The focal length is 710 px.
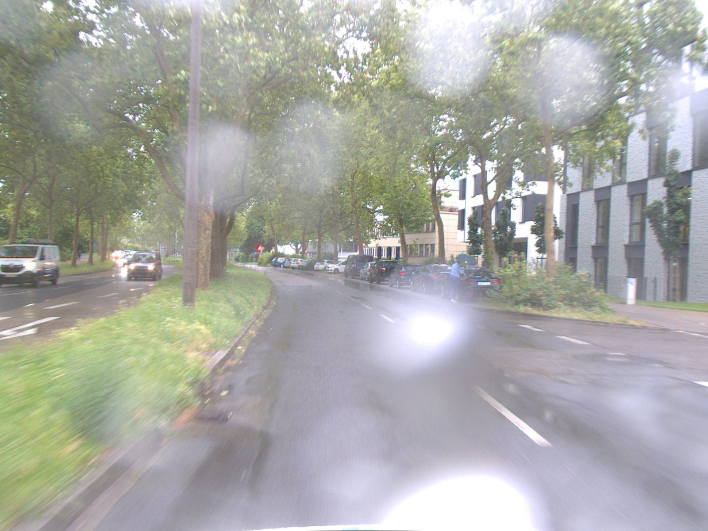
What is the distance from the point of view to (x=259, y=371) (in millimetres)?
10015

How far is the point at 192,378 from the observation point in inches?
305

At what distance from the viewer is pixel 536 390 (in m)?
8.86

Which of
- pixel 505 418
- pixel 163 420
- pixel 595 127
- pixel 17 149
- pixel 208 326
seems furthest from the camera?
pixel 17 149

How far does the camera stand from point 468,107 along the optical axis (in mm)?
29085

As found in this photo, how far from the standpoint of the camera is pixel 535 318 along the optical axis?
20247mm

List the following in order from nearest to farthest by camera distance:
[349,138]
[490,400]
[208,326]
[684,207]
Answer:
[490,400], [208,326], [684,207], [349,138]

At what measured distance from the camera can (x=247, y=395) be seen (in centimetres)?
827

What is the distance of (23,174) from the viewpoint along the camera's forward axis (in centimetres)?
4510

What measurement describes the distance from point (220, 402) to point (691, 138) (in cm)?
3537

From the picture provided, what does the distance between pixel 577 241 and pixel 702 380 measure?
39886 mm

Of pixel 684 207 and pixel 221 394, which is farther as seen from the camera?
pixel 684 207

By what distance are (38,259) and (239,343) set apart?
24901 millimetres

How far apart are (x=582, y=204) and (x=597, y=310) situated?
90.0ft

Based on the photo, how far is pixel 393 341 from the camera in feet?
44.6

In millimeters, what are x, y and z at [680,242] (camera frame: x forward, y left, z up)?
(37250, -17086, 1141)

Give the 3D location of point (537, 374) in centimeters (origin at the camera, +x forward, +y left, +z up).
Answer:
(1023, -264, -148)

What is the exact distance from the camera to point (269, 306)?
2348 cm

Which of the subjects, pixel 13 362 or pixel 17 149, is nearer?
pixel 13 362

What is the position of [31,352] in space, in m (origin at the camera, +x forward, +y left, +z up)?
(8.10, 3.64, -0.94)

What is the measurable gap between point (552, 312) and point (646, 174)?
2283 centimetres

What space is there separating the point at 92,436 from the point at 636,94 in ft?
72.1

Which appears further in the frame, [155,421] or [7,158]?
[7,158]
